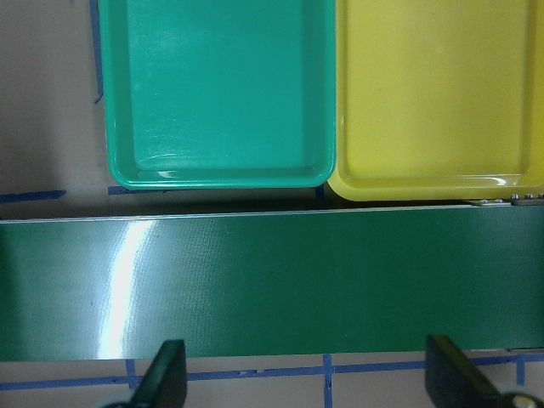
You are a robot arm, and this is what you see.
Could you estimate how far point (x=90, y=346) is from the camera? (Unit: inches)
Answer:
16.4 inches.
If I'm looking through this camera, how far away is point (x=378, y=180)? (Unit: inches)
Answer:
17.9 inches.
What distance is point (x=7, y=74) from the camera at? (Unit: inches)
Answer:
17.9 inches.
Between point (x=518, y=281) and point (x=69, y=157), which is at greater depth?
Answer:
Point (x=69, y=157).
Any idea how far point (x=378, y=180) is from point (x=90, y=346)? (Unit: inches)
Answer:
14.3 inches.
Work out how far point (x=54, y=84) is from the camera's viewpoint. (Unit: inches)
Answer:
18.0 inches.
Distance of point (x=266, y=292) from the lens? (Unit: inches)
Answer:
16.0 inches.
